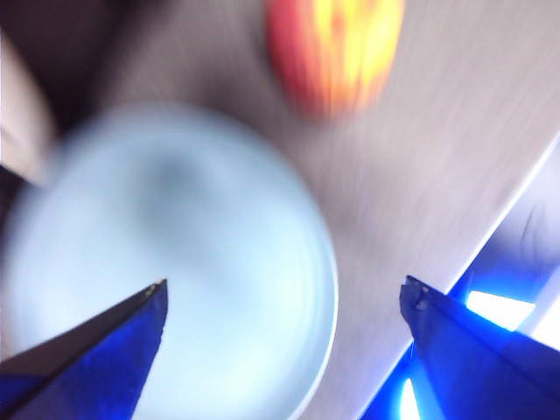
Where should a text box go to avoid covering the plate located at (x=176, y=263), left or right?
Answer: right
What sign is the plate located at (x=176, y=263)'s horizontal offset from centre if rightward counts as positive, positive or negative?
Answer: negative
